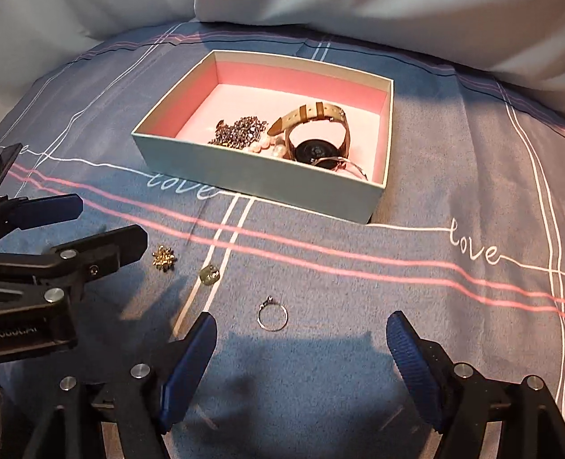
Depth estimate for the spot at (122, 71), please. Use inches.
14.2 inches
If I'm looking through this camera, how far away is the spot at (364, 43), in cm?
34.6 centimetres
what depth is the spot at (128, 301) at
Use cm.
17.4 centimetres
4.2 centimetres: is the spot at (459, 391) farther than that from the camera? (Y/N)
Y
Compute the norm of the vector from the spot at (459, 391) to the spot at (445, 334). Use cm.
10.7 centimetres
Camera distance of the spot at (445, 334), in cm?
14.8 centimetres
